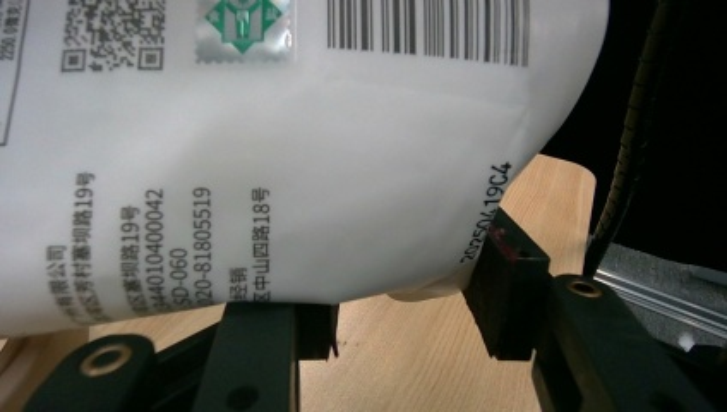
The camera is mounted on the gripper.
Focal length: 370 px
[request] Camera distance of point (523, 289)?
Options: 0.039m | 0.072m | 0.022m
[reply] 0.072m
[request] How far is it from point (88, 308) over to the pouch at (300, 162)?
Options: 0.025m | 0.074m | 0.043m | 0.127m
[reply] 0.043m
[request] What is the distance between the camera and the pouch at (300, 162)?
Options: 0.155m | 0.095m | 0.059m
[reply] 0.059m
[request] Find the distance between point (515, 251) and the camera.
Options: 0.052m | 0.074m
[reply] 0.074m
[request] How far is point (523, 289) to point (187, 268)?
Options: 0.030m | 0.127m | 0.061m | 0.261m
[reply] 0.061m
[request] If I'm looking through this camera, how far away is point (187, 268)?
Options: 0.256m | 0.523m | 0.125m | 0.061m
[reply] 0.061m
